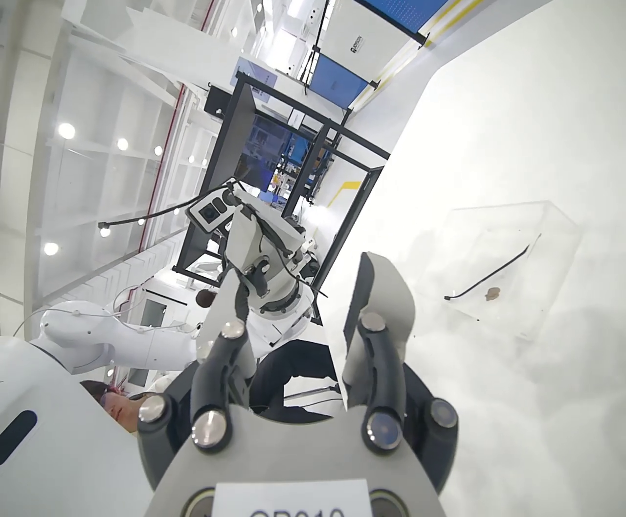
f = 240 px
relative depth the spot at pixel x=151, y=160 wrt the spot at pixel x=67, y=103 - 140.3 centimetres
the spot at pixel x=482, y=227 z-depth - 24.3 centimetres
the spot at pixel x=330, y=322 or the spot at pixel x=235, y=167 in front - the spot at pixel x=330, y=322
distance camera to the spot at pixel x=290, y=83 - 244.7 centimetres
distance from camera to the spot at pixel x=451, y=81 - 40.9 centimetres
d(the spot at pixel x=330, y=322, the spot at pixel x=451, y=81) - 52.2 centimetres
